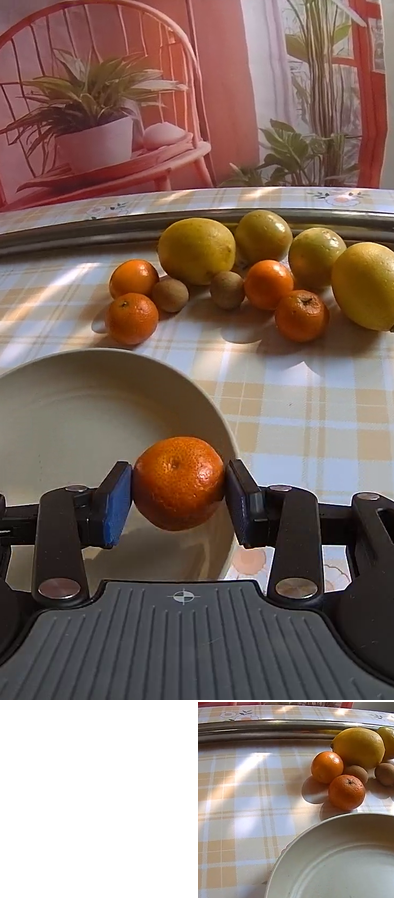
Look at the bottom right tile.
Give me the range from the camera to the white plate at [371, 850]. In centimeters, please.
Approximately 23.4 cm.
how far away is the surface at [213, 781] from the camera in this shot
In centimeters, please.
I'd say 30.0 cm.
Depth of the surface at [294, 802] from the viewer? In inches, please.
Close to 11.2 in.
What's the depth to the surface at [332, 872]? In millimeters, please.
Around 215 mm.
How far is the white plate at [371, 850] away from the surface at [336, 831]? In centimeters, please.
Roughly 3.7 cm.
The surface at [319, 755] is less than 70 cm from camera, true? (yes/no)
yes
